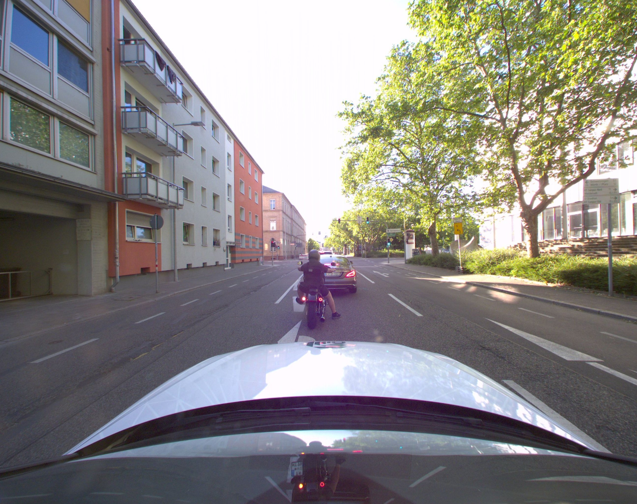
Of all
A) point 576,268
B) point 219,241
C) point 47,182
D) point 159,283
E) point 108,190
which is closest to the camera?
point 47,182

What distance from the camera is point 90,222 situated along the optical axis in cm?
889

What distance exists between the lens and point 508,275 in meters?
11.6

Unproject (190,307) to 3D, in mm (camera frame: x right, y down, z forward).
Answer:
(-4002, 1711, 7215)

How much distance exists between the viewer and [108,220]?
375 inches

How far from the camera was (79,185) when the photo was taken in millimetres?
7653

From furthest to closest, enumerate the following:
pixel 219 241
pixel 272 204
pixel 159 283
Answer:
pixel 272 204 > pixel 219 241 > pixel 159 283

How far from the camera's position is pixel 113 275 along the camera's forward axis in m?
9.53

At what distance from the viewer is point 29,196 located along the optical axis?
745 cm

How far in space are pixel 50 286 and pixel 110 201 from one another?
3.88 m

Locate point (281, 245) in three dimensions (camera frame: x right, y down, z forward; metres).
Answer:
(-8.38, -0.95, 48.60)

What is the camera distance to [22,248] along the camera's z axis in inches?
359

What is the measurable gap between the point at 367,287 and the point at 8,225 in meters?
14.2

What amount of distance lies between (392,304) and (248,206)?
22905mm

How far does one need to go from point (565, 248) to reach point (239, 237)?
84.5ft

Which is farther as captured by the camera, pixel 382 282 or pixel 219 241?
pixel 219 241

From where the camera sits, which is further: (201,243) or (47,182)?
(201,243)

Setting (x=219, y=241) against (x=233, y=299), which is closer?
(x=233, y=299)

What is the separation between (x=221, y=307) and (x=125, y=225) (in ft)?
21.9

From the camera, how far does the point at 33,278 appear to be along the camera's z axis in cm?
910

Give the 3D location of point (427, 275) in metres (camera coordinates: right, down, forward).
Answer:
(6.76, 1.58, 15.49)

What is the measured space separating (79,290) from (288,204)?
1970 inches

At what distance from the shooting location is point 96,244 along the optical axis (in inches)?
355
